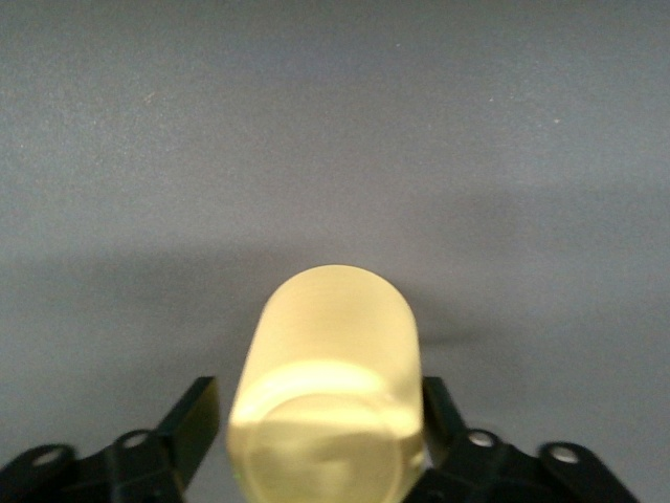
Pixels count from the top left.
Operator: Could you estimate how far the yellow cup seen at (x=327, y=388) is from the camera?
Robot: 110mm
Operator: what depth is the spot at pixel (x=19, y=311) at
Robot: 188mm
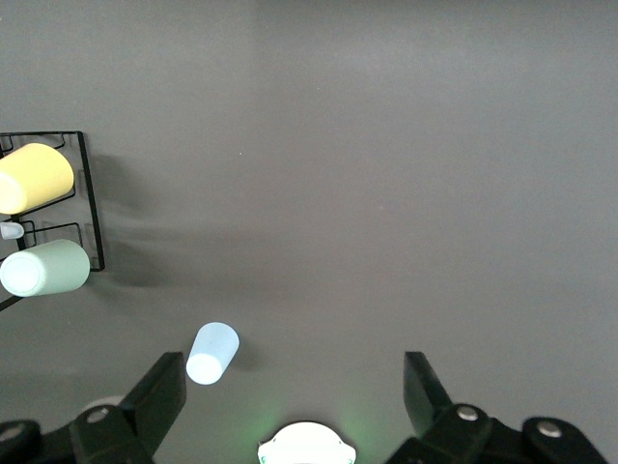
Operator: Could you estimate how far the spot at pixel (x=192, y=152) is from the camera?
Robot: 569mm
Operator: what depth is the spot at pixel (x=253, y=413) at
Robot: 711mm
